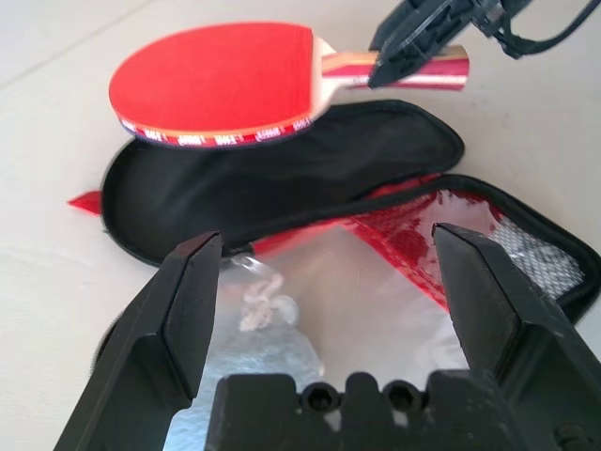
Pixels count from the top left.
<question>The spot at (x=125, y=142) vs the spot at (x=444, y=58): how much deeper into the scene is the first in centimetres?</question>
<answer>About 7.5 centimetres</answer>
<question>Which of the spot at (x=112, y=396) and the spot at (x=232, y=140) is at the greater distance from the camera?</question>
<answer>The spot at (x=232, y=140)</answer>
<question>Could you check which is nearer to the camera, the spot at (x=251, y=41) or the spot at (x=560, y=324)?</question>
<answer>The spot at (x=560, y=324)</answer>
<question>Does the spot at (x=474, y=384) sit beyond the 3.2 centimetres mark from the camera?</question>
<answer>Yes</answer>
